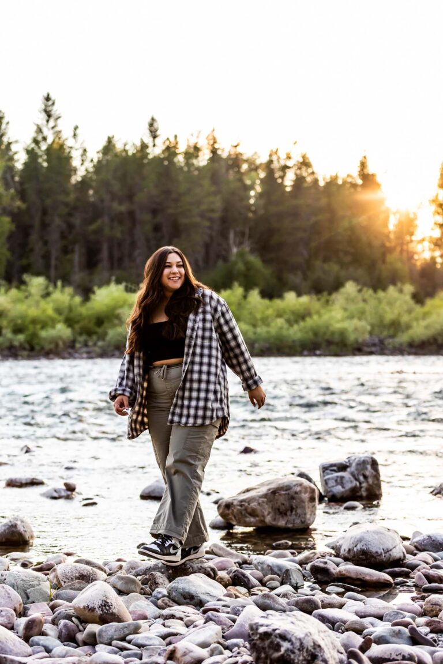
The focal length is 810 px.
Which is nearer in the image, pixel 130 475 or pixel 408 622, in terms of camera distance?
pixel 408 622

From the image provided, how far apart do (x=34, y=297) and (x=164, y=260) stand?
120 ft

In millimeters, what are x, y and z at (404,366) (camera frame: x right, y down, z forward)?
(6336, 1191, 28078)

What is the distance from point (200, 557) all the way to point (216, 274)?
2059 inches

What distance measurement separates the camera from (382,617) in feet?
12.6

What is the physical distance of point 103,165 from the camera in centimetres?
6056

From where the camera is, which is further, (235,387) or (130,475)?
(235,387)

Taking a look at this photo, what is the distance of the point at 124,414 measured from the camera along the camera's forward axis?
490 cm

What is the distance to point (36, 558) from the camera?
5.16m

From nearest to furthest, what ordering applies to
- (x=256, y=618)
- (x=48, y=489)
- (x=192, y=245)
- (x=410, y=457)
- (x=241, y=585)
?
1. (x=256, y=618)
2. (x=241, y=585)
3. (x=48, y=489)
4. (x=410, y=457)
5. (x=192, y=245)

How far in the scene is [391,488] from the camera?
7496mm

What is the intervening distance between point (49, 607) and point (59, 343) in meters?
33.5

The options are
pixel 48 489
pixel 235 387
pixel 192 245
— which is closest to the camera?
pixel 48 489

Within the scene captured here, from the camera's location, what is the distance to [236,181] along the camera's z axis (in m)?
64.4

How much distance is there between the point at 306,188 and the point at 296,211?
332 cm

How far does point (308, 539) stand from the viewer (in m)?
5.80

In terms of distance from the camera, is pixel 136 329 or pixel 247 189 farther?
pixel 247 189

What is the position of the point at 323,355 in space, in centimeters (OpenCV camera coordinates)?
(458, 107, 3616)

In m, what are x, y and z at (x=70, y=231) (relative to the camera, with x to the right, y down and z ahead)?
(-11.70, -7.73, 62.53)

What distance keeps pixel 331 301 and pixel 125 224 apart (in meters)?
21.8

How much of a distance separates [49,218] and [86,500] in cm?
5542

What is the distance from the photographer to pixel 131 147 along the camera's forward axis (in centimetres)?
6575

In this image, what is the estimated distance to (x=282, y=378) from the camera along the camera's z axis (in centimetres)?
2241
